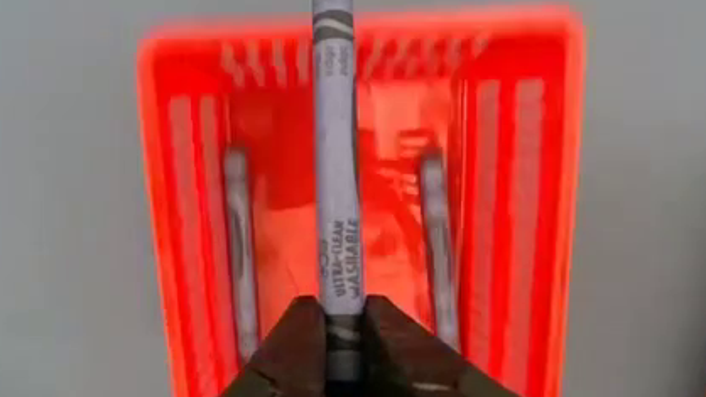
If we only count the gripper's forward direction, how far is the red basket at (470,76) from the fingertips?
approx. 9.5 cm
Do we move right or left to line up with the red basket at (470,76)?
right
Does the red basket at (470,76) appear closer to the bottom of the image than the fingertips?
no
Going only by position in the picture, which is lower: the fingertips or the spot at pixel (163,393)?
the spot at pixel (163,393)
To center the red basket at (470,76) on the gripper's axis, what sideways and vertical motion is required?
right by 4.6 cm, up by 4.1 cm
